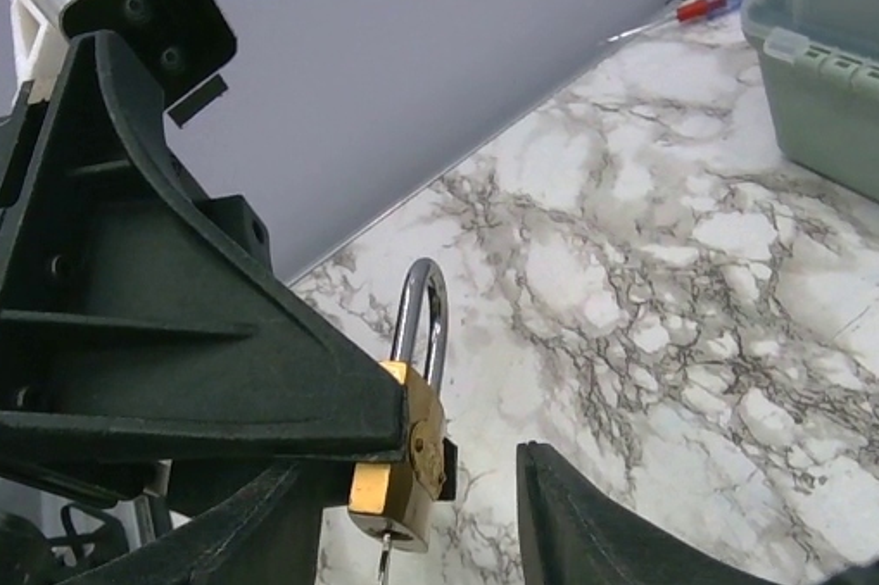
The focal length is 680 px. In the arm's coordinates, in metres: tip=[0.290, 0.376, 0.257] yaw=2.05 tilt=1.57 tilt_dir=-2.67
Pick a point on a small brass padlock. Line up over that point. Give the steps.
Small brass padlock: at (392, 497)
Spot straight below the gripper: (422, 461)
Offset right in the image: about 0.001 m
Offset up in the image: about -0.019 m
Image right, in the arm's axes = (cos(yaw), sin(yaw)) = (cos(2.05), sin(2.05)) = (-0.461, 0.887)
Image up, in the arm's axes = (-sin(yaw), cos(yaw)) = (-0.887, -0.461)
Move = offset right * image right + offset up * image up = 0.001 * (-0.461, 0.887) + (-0.019) * (-0.887, -0.461) = (0.016, 0.010) m
Goal = tip + move = (0.290, 0.376) + (0.016, 0.010) = (0.306, 0.386) m
Distance to move = sqrt(0.016^2 + 0.010^2) = 0.019 m
Lined up to begin with (within 0.02 m)? 0.019 < 0.02, so yes
